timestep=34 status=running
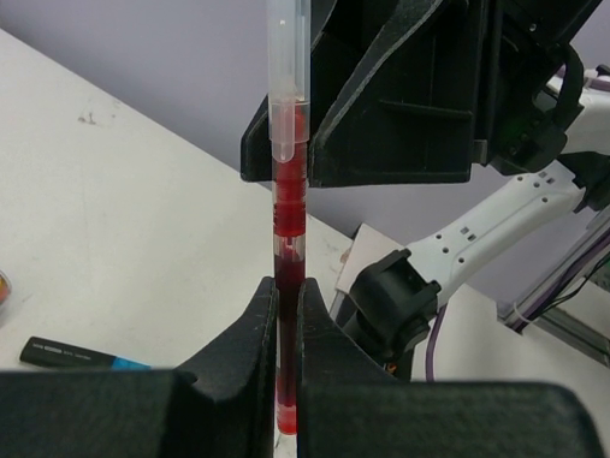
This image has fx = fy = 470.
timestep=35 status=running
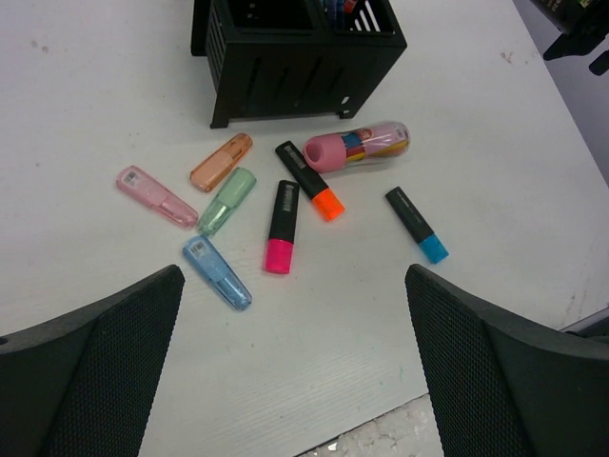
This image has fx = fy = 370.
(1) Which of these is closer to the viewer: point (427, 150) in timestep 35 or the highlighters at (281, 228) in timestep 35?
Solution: The highlighters at (281, 228) in timestep 35 is closer to the camera.
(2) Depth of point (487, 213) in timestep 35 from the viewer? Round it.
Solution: The depth is 52 centimeters.
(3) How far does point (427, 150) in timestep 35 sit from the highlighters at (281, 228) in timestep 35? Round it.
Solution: I get 26 centimeters.
